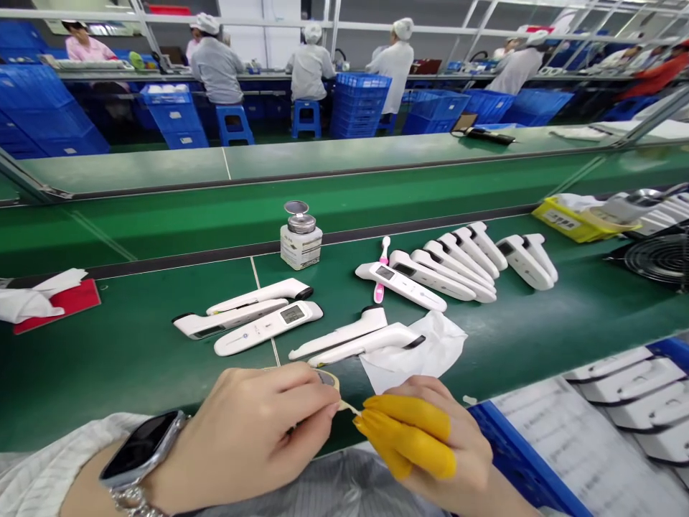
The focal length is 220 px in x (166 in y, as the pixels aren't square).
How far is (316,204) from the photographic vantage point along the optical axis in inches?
21.95

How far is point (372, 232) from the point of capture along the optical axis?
47.0 cm

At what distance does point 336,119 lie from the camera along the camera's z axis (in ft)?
8.40

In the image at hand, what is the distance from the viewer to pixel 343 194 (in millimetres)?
589

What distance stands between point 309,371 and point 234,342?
15.9cm

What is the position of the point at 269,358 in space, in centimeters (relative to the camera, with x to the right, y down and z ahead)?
(-9.9, 17.3, 27.6)

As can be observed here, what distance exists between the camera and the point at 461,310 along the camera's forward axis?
0.39 meters

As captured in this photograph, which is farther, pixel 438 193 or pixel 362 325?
pixel 438 193

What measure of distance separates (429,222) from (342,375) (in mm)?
422

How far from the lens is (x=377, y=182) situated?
2.087 ft

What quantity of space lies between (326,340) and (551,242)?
575 mm

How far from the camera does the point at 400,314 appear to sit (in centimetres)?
35.8

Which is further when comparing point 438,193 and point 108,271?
point 438,193

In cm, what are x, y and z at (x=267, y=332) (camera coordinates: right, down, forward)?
(-10.2, 12.8, 27.8)

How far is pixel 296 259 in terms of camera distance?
35.2 centimetres

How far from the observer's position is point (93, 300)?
0.28m

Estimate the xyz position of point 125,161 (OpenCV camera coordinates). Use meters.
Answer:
(-0.704, -0.415, 0.610)

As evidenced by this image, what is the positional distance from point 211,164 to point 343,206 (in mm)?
498

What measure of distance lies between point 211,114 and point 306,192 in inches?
123.97

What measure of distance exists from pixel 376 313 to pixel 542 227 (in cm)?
53.5
